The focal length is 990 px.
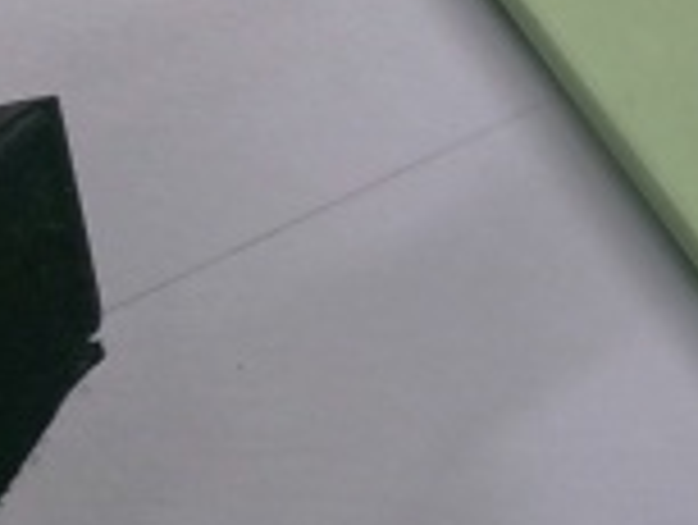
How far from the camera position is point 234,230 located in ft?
0.643

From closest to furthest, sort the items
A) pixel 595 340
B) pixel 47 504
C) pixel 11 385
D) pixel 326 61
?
pixel 11 385 → pixel 47 504 → pixel 595 340 → pixel 326 61

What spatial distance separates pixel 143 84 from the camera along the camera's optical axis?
0.679 feet

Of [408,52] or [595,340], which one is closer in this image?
[595,340]

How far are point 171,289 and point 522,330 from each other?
0.067 metres

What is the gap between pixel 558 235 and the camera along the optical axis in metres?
0.202

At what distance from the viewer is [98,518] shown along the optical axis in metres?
0.173

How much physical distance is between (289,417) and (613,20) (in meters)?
0.117

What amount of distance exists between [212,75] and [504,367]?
85 millimetres

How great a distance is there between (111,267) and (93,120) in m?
0.032

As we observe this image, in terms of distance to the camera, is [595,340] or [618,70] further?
[618,70]

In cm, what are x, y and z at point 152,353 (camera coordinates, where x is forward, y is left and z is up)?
(18.5, 3.4, -1.6)

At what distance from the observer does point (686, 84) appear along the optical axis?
8.51 inches

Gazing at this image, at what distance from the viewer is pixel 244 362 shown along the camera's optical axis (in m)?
0.185

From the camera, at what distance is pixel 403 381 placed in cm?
18.6

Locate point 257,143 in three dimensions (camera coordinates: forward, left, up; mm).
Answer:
(204, 17, 24)

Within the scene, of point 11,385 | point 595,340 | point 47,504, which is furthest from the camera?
point 595,340

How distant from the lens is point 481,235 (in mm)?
200

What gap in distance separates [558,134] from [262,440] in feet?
0.297

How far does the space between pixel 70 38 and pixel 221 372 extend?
0.253 ft

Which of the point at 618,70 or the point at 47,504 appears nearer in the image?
the point at 47,504

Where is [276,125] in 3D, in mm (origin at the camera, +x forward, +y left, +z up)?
(206, 14, 28)

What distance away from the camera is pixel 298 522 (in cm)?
17.5
